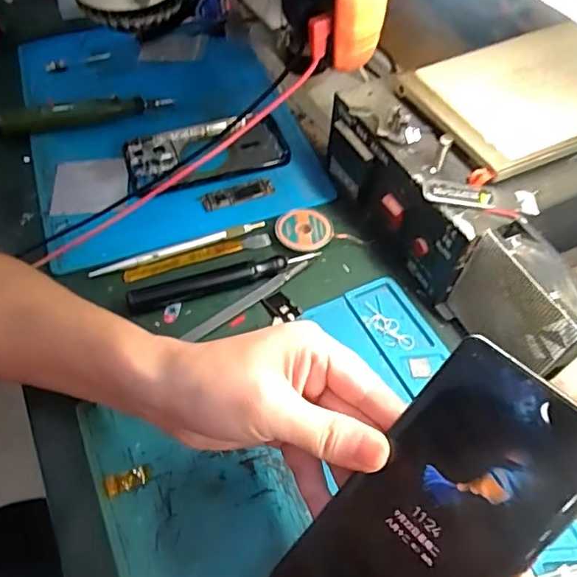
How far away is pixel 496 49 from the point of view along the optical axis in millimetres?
420

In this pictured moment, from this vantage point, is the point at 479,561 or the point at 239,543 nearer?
the point at 479,561

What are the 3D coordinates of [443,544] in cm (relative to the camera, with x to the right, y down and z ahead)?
(6.4, 10.7, 23.0)

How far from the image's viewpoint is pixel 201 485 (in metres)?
0.325

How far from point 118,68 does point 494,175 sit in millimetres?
427

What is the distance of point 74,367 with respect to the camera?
294 millimetres

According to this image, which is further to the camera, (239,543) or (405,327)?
(405,327)

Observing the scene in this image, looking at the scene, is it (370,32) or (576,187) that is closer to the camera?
(370,32)

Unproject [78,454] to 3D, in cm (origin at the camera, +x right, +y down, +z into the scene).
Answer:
(-13.7, 10.8, 33.8)

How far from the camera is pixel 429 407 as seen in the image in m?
0.246

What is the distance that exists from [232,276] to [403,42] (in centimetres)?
31.1

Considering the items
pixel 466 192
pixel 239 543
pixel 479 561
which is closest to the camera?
pixel 479 561

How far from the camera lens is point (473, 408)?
0.780ft

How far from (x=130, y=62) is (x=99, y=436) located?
0.432 m

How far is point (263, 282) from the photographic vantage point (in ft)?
1.368

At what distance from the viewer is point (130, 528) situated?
1.007 ft

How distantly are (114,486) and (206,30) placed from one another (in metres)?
0.523

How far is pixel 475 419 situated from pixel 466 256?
0.479ft

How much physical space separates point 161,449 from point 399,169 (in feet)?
0.817

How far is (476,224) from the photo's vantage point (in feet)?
1.139

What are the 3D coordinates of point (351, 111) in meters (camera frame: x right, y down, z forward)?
(0.046, -0.132, 0.406)

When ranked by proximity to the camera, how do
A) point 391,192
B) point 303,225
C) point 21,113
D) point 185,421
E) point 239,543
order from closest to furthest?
point 185,421 → point 239,543 → point 391,192 → point 303,225 → point 21,113

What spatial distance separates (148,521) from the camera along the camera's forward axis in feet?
1.023
